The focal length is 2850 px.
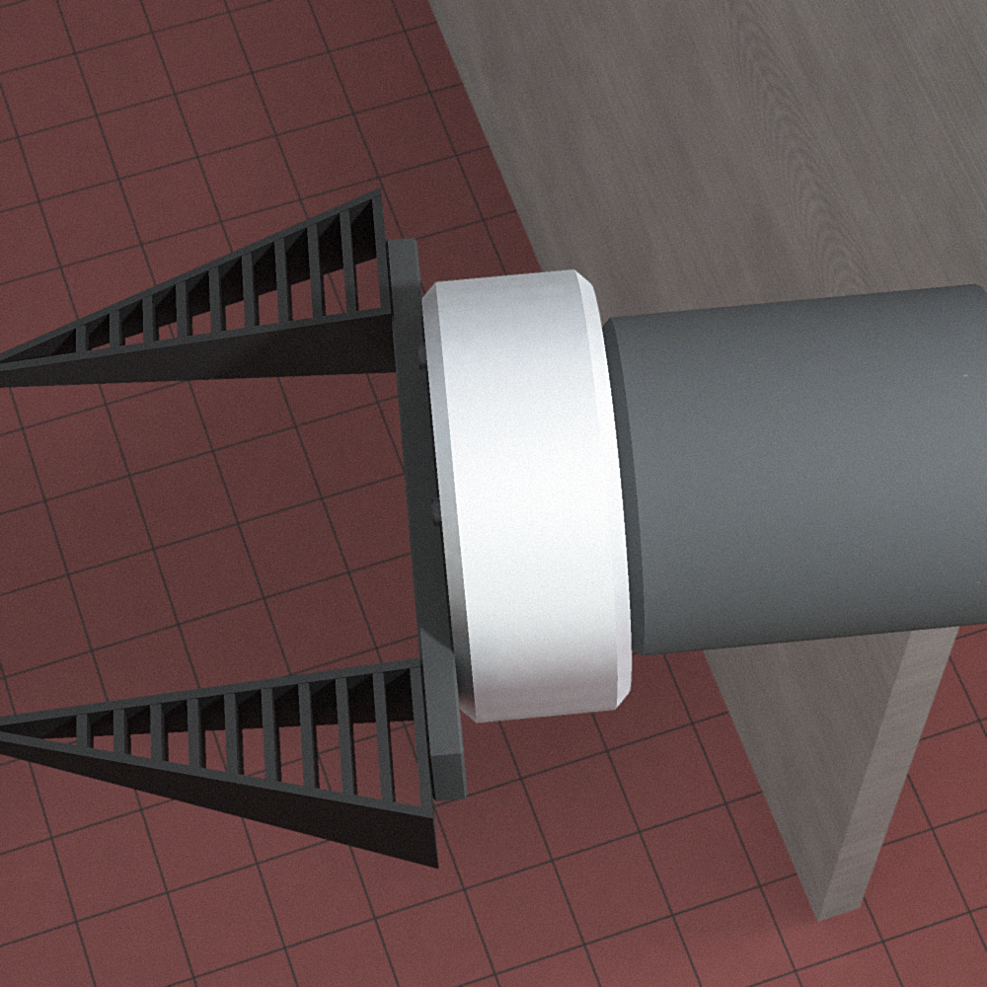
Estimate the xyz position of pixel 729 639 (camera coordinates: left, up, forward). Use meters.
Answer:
(-0.042, -0.026, 0.507)

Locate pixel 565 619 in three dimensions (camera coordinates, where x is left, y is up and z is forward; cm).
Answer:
(-1.2, -2.1, 48.4)

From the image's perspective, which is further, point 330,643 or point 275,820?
point 330,643

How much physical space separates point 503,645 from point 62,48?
1.052 metres

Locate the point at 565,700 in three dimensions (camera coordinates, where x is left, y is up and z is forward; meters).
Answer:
(-0.013, -0.036, 0.500)

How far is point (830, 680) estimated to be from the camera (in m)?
1.119

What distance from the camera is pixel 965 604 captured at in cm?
50.2

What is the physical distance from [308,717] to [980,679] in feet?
2.859

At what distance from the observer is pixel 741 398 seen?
49.0cm

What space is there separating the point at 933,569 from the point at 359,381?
2.977 ft

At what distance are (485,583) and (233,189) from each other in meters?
0.984

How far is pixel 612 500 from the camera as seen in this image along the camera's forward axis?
479mm

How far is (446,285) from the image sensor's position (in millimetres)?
506

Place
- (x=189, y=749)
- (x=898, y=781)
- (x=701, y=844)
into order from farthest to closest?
(x=701, y=844), (x=898, y=781), (x=189, y=749)

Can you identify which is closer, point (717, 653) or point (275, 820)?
point (275, 820)

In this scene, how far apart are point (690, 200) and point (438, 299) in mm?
623

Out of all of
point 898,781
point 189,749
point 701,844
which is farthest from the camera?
point 701,844

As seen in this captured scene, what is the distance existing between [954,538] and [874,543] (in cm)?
1.4

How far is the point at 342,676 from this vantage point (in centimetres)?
48.8

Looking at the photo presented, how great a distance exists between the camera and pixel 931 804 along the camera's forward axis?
1.286 meters

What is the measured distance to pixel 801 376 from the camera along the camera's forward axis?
49.2 centimetres

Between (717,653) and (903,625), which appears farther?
(717,653)

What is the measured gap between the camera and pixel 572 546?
0.478 meters
